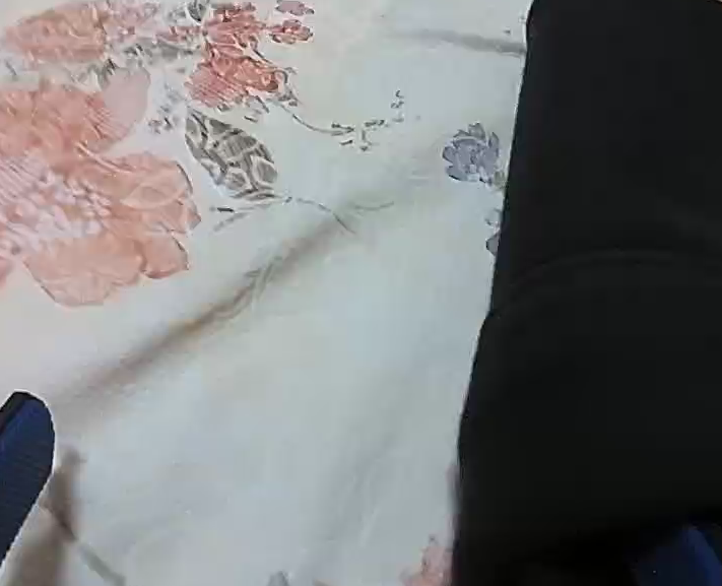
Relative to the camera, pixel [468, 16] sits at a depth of 10.5 in.
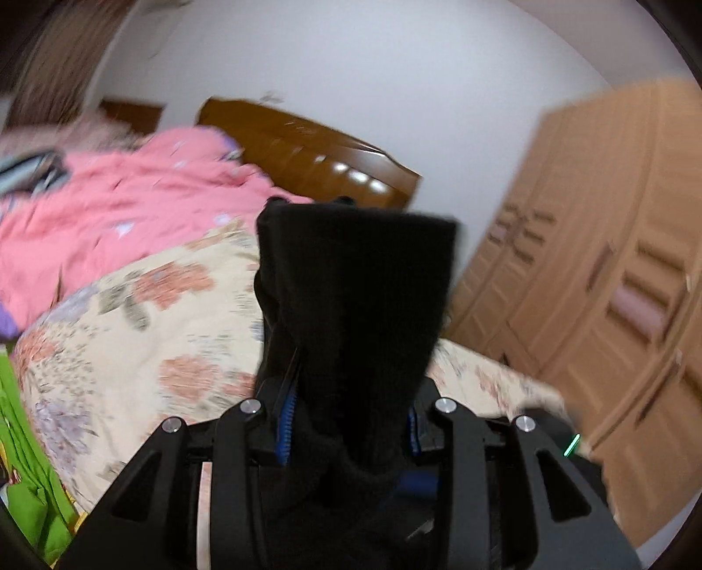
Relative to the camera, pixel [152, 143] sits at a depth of 40.9 in.
